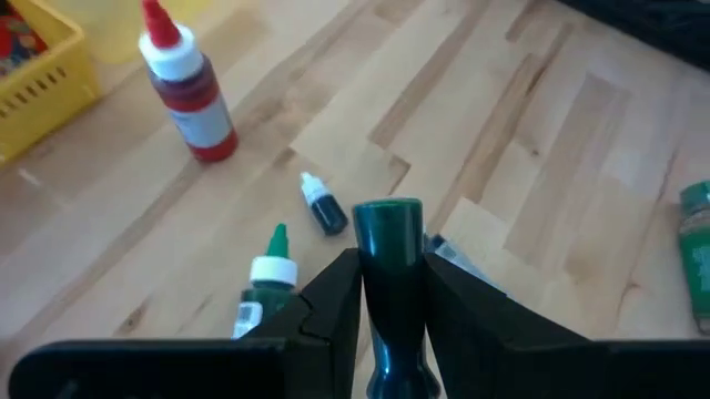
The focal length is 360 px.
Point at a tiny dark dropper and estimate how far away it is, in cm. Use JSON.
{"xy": [321, 207], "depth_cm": 24.0}
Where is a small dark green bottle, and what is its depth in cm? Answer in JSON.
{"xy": [389, 226], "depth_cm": 9.4}
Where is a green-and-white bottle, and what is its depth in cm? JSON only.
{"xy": [266, 276], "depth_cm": 20.3}
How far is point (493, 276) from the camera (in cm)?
24.7
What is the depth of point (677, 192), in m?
0.293
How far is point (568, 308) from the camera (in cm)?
24.2
